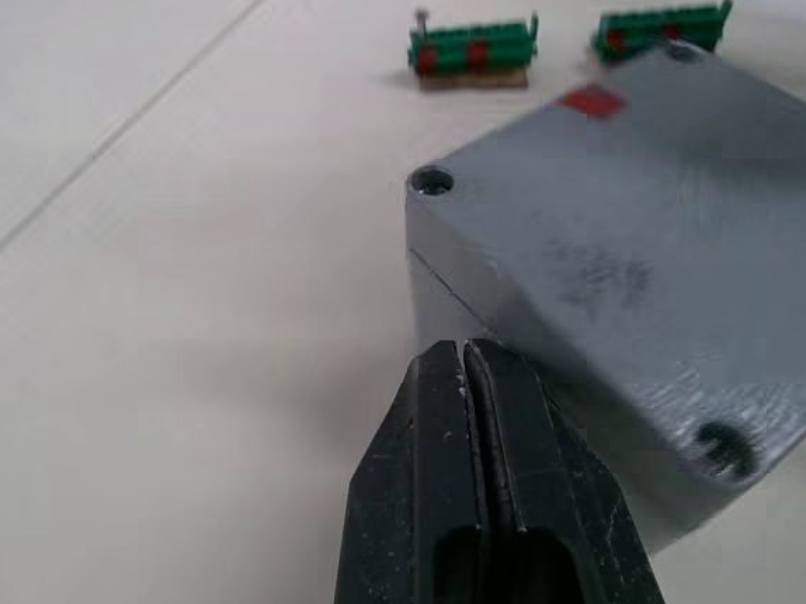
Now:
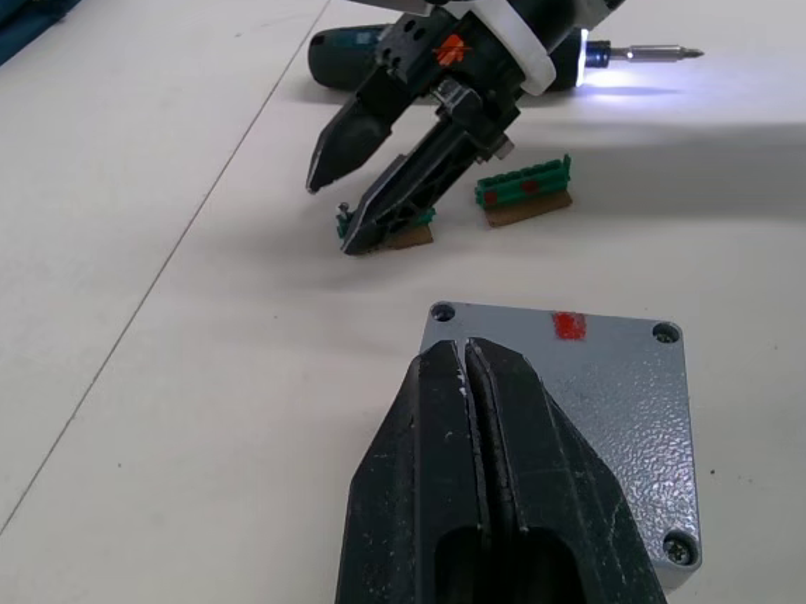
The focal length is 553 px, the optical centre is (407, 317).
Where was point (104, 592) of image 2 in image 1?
[29, 421]
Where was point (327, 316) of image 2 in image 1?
[380, 151]
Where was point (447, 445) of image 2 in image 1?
on the gripper
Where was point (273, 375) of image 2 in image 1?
[299, 204]
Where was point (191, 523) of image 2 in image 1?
[160, 357]
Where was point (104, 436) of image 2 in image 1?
[71, 241]
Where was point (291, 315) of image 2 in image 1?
[333, 143]
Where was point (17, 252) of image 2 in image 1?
[13, 36]
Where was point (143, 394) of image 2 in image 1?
[131, 201]
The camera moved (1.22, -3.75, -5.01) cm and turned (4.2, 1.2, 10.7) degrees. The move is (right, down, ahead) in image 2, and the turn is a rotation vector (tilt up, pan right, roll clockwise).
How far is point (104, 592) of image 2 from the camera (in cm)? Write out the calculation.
Match in image 1: (29, 421)
Lens distortion: small
Without the rotation = (29, 421) rotated by (-4.2, -1.2, -10.7) degrees = (34, 538)
Shift in x = 34 − 104 = -70 px
Pixels from centre = 34 − 407 = -373 px
Depth = (focal length × move right − pixels from centre × move ahead) / shift = (553 × 1.22 − (-373) × (-5.01)) / (-70) = (674.66 − 1868.73) / (-70) = -1194.07 / (-70) = 17.1 cm
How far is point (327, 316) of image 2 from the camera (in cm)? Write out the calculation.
Match in image 1: (380, 151)
Lens distortion: small
Without the rotation = (380, 151) rotated by (-4.2, -1.2, -10.7) degrees = (343, 203)
Shift in y = 203 − 316 = -113 px
Pixels from centre = 203 − 317 = -114 px
Depth = (focal length × move down − pixels from centre × move ahead) / shift = (553 × (-3.75) − (-114) × (-5.01)) / (-113) = (-2073.75 − 571.14) / (-113) = -2644.89 / (-113) = 23.4 cm
